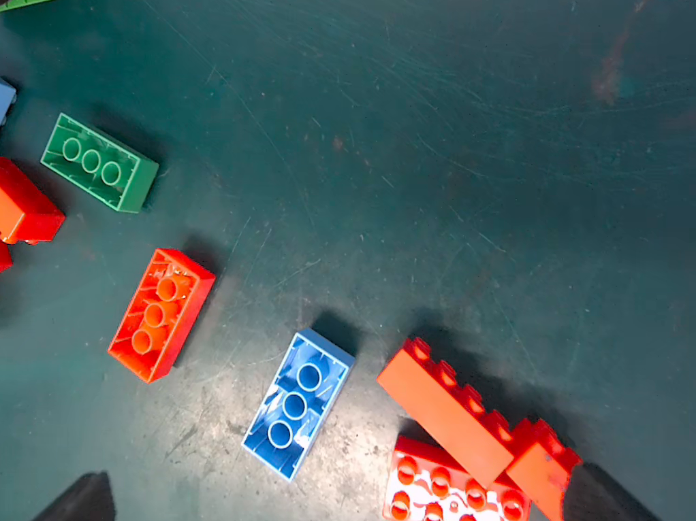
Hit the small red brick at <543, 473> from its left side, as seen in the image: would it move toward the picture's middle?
no

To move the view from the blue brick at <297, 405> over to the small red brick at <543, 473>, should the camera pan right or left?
right

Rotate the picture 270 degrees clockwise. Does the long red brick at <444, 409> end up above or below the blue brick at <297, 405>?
above

